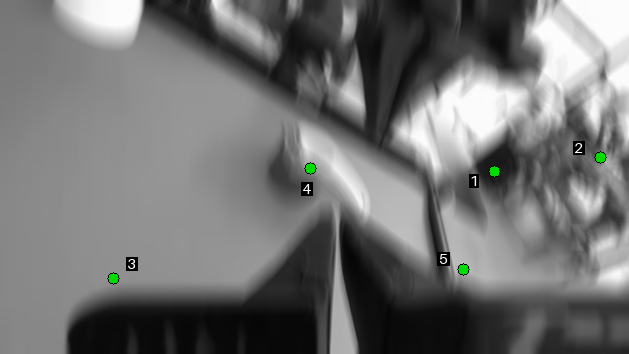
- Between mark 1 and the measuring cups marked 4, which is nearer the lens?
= measuring cups marked 4
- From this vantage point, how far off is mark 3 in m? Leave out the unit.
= 0.26
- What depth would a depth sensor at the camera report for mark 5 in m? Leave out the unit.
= 2.14
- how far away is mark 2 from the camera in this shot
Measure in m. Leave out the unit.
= 3.00
